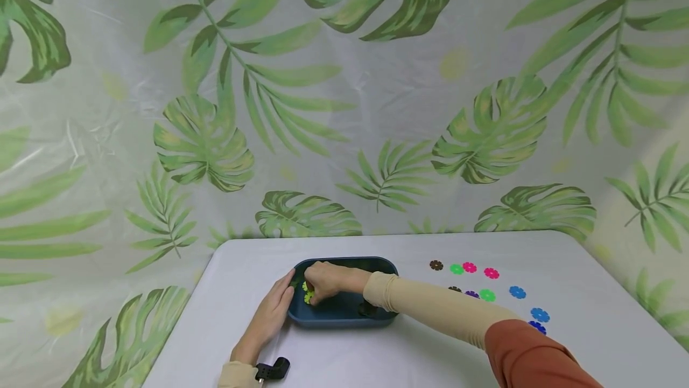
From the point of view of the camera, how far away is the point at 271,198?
68.7 cm

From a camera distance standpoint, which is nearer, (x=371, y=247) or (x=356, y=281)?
(x=356, y=281)

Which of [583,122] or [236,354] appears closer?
[236,354]

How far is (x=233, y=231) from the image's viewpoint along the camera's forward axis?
2.582ft

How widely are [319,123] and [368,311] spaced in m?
0.42

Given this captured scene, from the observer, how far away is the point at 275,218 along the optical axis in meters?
0.74

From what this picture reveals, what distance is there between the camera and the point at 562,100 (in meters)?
0.48

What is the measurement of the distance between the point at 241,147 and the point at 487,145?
1.773 feet

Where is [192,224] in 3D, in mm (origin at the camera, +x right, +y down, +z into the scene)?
(-359, 78, 637)

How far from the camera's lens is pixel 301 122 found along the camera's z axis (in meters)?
0.53

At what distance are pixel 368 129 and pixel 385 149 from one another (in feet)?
0.22

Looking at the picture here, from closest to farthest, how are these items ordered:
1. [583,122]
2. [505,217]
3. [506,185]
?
1. [583,122]
2. [506,185]
3. [505,217]

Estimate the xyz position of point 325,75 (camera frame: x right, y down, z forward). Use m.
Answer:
(-0.026, -0.240, 0.469)

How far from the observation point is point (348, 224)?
2.424 feet

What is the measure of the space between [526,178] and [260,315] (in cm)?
67.2

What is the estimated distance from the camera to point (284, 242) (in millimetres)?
776

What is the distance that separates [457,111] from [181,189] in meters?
0.61

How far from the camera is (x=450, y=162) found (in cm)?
57.8

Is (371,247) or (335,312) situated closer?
(335,312)

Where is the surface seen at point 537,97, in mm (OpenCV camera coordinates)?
(365, -200, 480)

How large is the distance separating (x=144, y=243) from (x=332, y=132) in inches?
16.69

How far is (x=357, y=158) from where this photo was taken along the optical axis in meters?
0.58

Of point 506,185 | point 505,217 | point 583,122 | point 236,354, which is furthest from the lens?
point 505,217
